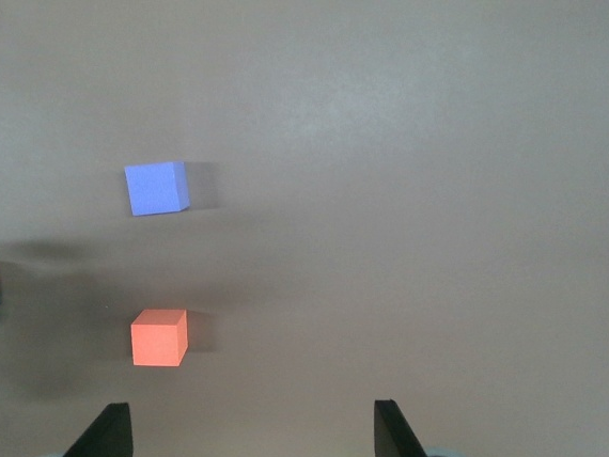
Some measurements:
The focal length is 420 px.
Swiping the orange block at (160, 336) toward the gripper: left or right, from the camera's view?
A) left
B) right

B

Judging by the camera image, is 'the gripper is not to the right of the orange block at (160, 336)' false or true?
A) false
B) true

A

